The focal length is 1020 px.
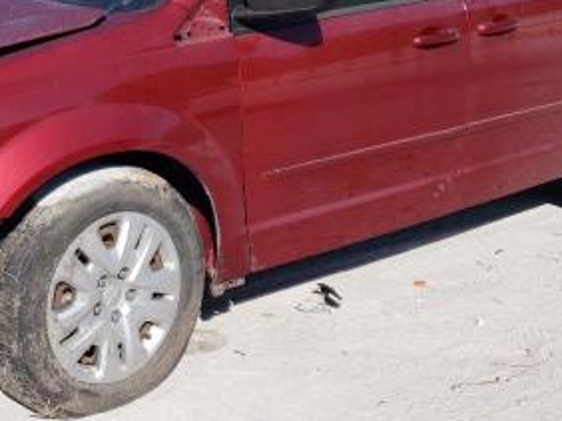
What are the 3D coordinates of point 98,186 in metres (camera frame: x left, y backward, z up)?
(0.57, -3.16, 0.07)

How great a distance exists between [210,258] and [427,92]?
3.83 ft

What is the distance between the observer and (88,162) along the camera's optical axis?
3213 millimetres

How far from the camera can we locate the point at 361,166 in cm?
400

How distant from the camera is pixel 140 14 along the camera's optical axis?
3.33 m

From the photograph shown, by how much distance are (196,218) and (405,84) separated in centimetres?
106

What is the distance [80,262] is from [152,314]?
348 millimetres

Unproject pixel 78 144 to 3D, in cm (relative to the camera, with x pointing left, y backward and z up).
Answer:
(61, -307, 20)

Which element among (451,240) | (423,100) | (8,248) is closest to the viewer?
(8,248)

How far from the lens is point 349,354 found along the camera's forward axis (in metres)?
3.92

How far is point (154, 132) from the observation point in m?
3.27

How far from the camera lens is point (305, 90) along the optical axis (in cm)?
371

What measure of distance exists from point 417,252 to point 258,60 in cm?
182

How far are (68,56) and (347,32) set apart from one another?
1.17 m

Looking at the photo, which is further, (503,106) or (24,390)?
(503,106)

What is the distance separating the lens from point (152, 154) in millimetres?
3369

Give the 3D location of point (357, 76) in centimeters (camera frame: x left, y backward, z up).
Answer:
(-29, -387, 50)

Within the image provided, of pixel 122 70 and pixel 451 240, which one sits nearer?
pixel 122 70

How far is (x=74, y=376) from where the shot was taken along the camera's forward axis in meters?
3.26

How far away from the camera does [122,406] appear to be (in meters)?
3.41

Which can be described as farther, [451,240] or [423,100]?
[451,240]

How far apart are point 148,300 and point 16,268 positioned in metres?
0.53

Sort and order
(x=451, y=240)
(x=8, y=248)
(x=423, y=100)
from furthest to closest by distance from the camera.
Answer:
1. (x=451, y=240)
2. (x=423, y=100)
3. (x=8, y=248)
